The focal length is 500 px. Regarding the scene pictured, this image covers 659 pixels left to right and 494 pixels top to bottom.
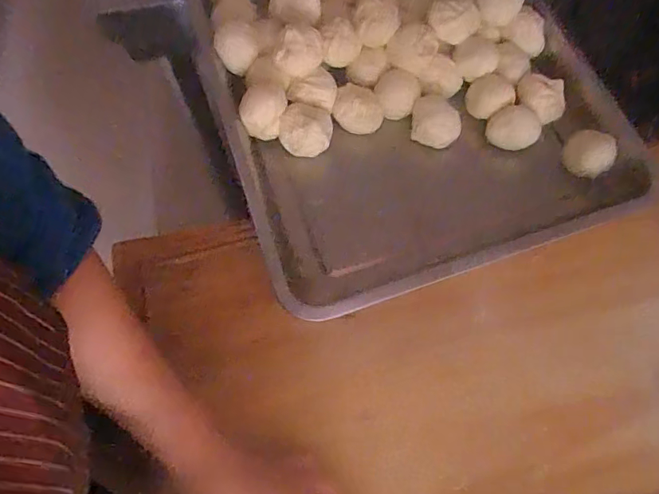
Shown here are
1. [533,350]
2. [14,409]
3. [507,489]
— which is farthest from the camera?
[533,350]

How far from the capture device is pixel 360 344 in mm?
469

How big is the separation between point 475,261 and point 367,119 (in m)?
0.19

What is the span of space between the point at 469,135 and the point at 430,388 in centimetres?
27.3

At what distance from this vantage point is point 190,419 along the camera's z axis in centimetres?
36.9

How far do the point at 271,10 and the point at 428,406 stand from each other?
46.5cm

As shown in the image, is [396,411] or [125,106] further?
[125,106]

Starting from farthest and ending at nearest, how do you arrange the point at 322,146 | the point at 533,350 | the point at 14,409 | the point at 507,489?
the point at 322,146 → the point at 533,350 → the point at 507,489 → the point at 14,409

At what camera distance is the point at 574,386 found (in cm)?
44.3

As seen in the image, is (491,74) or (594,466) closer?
(594,466)

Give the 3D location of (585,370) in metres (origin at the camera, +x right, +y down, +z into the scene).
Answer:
(0.241, 0.117, 0.451)

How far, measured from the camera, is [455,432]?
43.3 cm

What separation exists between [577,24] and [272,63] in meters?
0.35

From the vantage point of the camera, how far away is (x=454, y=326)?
47.2cm

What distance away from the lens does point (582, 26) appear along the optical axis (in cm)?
54.5

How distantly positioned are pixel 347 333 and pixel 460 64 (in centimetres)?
31.5

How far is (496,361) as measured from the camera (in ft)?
1.50

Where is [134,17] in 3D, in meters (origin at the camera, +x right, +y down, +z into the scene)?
(-0.219, -0.258, 0.577)

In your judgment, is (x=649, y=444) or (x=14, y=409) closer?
(x=14, y=409)

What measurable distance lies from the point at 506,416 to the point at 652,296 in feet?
0.65

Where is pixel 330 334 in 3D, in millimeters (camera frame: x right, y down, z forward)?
(1, 83, 473)

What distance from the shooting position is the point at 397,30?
1.637 ft

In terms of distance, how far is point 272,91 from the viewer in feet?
1.66
